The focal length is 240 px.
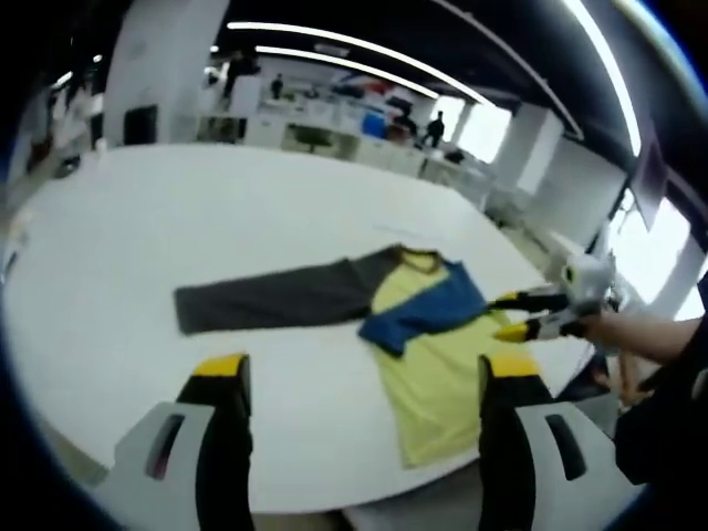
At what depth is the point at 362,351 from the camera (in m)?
0.324

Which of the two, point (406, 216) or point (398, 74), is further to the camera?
point (398, 74)

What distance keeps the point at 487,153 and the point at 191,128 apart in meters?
5.929

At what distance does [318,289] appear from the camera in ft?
1.272

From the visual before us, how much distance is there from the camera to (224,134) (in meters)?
2.994

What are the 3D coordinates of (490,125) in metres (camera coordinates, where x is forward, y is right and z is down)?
(4.552, 3.183, -3.311)

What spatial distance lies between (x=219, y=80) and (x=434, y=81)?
5.924 meters

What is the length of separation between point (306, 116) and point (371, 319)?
2388 millimetres

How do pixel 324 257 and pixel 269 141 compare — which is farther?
pixel 269 141

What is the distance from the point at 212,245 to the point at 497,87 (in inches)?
233.85

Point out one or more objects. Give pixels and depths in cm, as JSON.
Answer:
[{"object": "wide white table", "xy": [166, 210], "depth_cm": 41.0}, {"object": "blue sleeve", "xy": [426, 315], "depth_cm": 40.1}]

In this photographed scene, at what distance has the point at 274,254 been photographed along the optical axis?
425 millimetres

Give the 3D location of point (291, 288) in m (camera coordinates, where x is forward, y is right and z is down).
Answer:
(0.372, -0.117, 0.049)

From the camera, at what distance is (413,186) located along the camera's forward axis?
108.9 cm

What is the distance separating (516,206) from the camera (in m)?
3.095

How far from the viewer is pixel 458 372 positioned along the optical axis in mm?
328

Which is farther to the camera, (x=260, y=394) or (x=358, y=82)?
(x=358, y=82)

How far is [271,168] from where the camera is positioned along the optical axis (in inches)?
29.86
